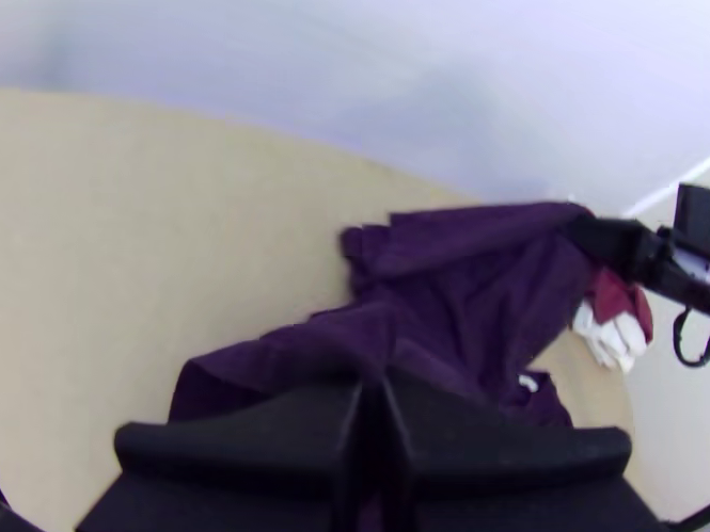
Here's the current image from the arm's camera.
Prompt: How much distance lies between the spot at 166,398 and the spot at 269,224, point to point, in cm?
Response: About 18.5 cm.

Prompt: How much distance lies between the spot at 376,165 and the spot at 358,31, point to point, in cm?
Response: About 18.0 cm.

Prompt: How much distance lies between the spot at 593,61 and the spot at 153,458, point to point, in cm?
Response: About 64.5 cm.

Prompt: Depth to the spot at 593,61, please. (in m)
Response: Depth: 0.417 m.

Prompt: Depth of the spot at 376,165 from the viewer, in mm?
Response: Depth: 474 mm.

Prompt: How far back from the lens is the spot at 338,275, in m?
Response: Its depth is about 0.357 m.

